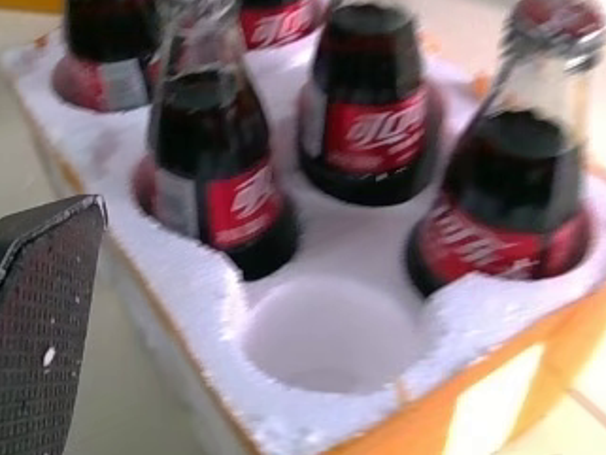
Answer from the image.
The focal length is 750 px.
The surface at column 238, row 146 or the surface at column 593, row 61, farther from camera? The surface at column 238, row 146
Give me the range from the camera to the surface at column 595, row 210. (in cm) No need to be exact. 27 centimeters
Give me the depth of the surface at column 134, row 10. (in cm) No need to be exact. 31 centimeters
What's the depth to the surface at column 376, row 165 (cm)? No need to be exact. 31 centimeters
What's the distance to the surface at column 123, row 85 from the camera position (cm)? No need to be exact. 32 centimeters
